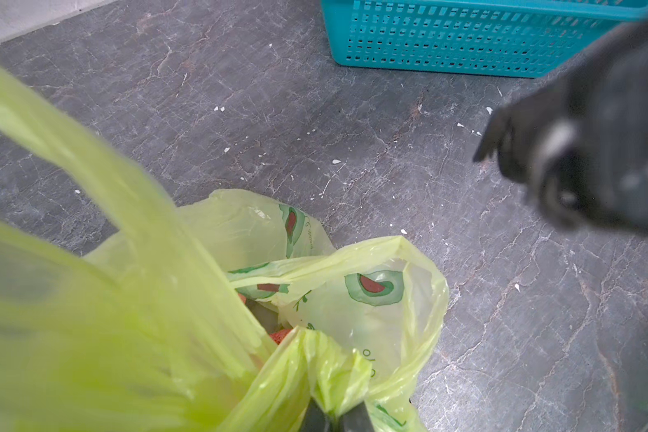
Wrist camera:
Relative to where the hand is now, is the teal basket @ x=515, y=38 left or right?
right

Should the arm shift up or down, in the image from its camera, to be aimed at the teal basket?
up

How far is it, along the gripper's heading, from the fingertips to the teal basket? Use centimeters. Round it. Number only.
29

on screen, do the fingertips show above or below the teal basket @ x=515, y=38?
below

